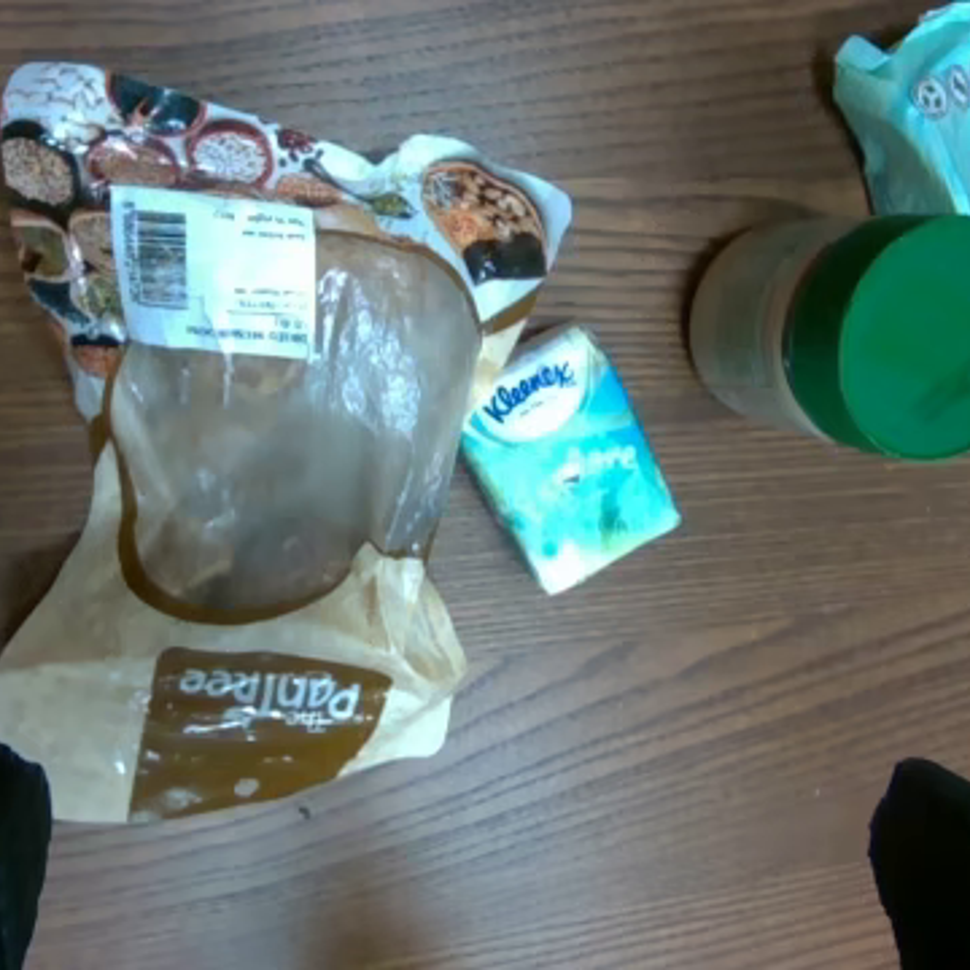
[INFO] jaws-to-teal snack packet at x=939, y=98 translation: right 16 centimeters, up 6 centimeters, forward 23 centimeters
[INFO] the brown snack bag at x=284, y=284 left-right relation to gripper: left
[INFO] gap fingertips the teal tissue pack at x=553, y=443: 19 centimeters
[INFO] sensor-to-brown snack bag distance: 22 centimeters
[INFO] Hand cam up/down from the tool axis for the brown snack bag: up
[INFO] the green-lidded jar side relative to gripper (left/right): right
